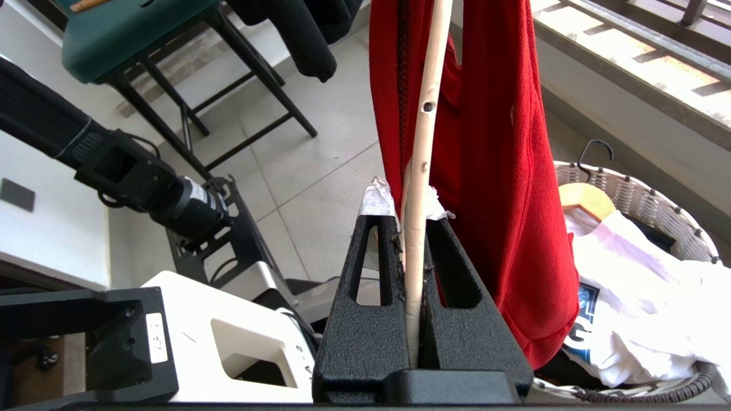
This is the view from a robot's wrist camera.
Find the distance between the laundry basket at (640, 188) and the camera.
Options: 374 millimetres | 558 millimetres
558 millimetres
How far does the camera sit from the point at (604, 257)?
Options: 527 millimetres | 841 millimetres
527 millimetres
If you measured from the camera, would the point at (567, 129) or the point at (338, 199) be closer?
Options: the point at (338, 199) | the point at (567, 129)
the point at (567, 129)
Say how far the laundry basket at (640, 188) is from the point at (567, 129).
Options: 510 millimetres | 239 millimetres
510 millimetres
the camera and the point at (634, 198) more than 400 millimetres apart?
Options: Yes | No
Yes
